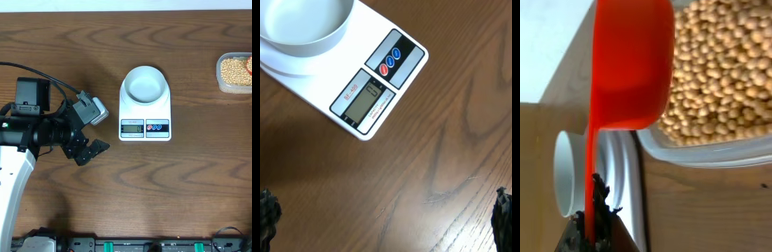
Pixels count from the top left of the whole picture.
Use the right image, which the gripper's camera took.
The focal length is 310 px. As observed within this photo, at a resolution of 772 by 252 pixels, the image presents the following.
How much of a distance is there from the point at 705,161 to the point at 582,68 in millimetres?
492

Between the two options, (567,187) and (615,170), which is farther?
(567,187)

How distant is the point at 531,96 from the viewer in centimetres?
108.3

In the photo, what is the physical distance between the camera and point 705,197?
0.287 metres

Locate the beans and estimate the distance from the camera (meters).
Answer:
[749, 57], 0.182 meters

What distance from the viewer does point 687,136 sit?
215 millimetres

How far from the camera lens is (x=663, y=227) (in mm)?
347

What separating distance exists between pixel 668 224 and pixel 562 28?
0.484 meters

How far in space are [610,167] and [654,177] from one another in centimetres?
5.8

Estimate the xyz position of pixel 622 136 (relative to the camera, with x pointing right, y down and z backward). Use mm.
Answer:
(-31, 13, -395)

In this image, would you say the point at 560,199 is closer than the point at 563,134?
No

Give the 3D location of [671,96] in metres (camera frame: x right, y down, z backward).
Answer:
(0.017, -0.020, -0.222)

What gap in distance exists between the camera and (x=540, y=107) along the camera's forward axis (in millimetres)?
1121

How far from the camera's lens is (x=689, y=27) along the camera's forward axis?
0.211m

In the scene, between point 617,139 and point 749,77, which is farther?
point 617,139

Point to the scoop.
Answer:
(631,57)

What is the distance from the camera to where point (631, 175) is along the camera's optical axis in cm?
37.9

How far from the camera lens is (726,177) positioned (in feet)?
0.867

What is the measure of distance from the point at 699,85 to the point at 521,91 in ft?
3.085
